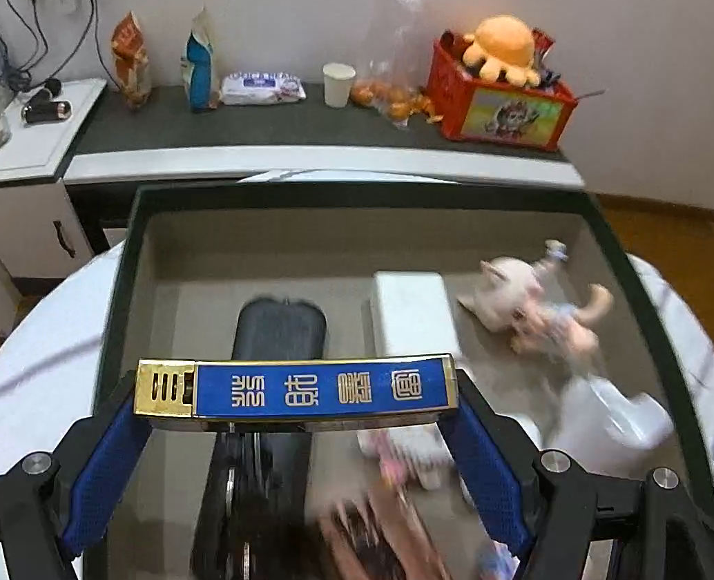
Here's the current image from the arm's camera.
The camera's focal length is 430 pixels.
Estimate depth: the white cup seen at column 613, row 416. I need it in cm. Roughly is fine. 17 cm
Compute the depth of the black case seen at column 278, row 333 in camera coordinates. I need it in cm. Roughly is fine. 21 cm
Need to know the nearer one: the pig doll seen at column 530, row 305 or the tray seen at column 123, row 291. the tray
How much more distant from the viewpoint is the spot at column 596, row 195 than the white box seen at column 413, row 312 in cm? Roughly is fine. 128 cm
